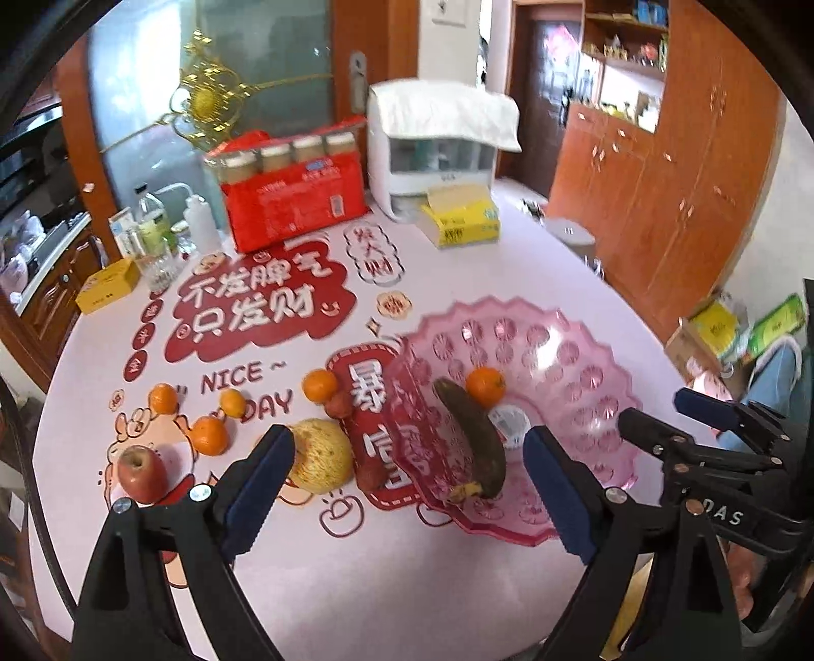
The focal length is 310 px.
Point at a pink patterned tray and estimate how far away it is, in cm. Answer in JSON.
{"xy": [566, 384], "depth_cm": 33.4}
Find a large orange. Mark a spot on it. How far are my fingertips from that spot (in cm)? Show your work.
Where the fingertips would meet: at (404, 426), depth ≈ 13.1 cm
Large orange: at (484, 384), depth ≈ 31.5 cm
Ahead = object depth − fingertip depth = 31.5 − 13.1 = 18.4 cm
Right of the fingertips ≈ 8.2 cm
Down from the fingertips ≈ 0.6 cm
Distance = √(ahead² + right² + down²) = √(18.4² + 8.2² + 0.6²) = 20.2 cm
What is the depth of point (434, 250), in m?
0.548
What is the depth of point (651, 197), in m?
1.168
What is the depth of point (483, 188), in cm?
54.9
